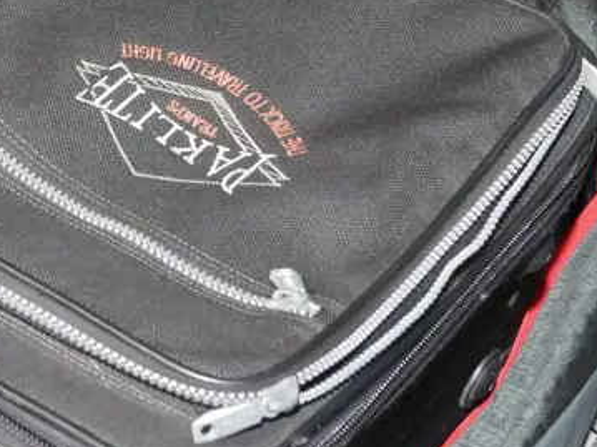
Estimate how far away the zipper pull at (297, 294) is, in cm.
96.8
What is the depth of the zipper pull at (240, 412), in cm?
93.0
